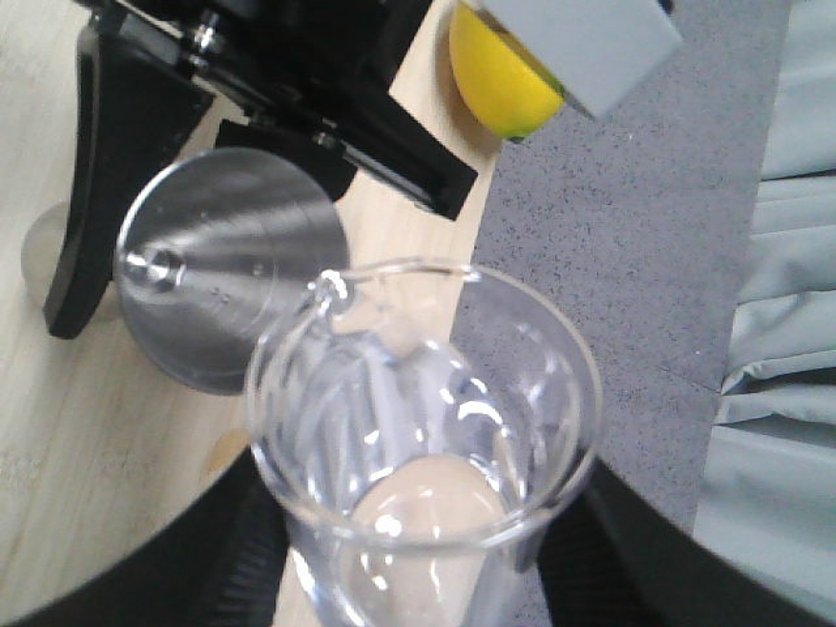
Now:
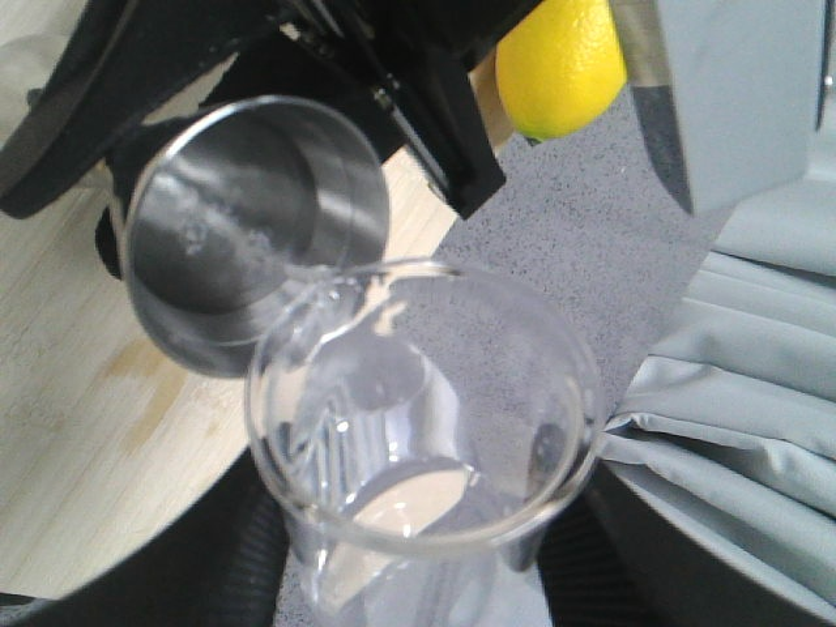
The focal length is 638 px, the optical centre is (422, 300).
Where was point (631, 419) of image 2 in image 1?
[744, 373]
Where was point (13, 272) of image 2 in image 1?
[104, 403]
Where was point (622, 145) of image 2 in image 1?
[620, 114]
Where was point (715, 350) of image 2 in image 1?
[804, 275]
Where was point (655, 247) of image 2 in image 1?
[698, 197]
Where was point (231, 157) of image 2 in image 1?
[193, 218]
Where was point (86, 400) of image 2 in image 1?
hidden
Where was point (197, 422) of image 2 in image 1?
hidden
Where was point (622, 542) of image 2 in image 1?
on the gripper
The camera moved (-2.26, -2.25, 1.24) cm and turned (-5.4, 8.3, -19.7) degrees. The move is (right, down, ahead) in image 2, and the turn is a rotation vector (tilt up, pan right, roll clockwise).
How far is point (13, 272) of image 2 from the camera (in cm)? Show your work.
Same point in image 1: (104, 403)
Lens distortion: small
Without the rotation = (104, 403) rotated by (5.4, -8.3, 19.7) degrees = (-26, 210)
Parallax in y = 210 - 272 = -62 px
Pixels from centre = 210 - 300 = -90 px
Depth = (focal length × move down - pixels from centre × move ahead) / parallax = (638 × (-2.25) - (-90) × 1.24) / (-62) = (-1435.5 - (-111.6)) / (-62) = -1323.9 / (-62) = 21.4 cm
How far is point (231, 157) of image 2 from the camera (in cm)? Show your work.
Same point in image 1: (193, 218)
Lens distortion: small
Without the rotation = (193, 218) rotated by (5.4, -8.3, 19.7) degrees = (134, 54)
Parallax in y = 54 - 157 = -103 px
Pixels from centre = 54 - 300 = -246 px
Depth = (focal length × move down - pixels from centre × move ahead) / parallax = (638 × (-2.25) - (-246) × 1.24) / (-103) = (-1435.5 - (-305.04)) / (-103) = -1130.46 / (-103) = 11.0 cm
